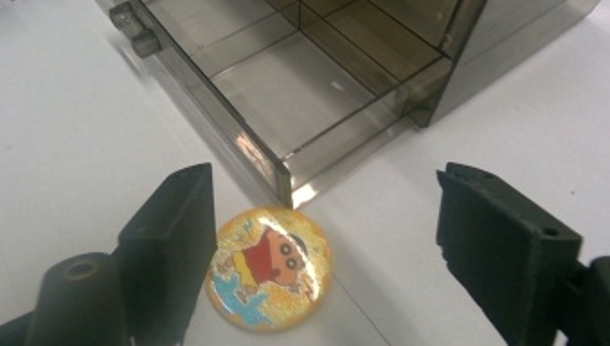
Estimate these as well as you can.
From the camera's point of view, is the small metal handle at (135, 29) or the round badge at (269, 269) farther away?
The small metal handle.

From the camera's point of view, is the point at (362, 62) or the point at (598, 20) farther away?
The point at (598, 20).

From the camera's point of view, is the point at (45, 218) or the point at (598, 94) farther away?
The point at (598, 94).

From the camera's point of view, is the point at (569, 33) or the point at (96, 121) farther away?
The point at (569, 33).

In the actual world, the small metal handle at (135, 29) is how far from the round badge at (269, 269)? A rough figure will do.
13 cm.

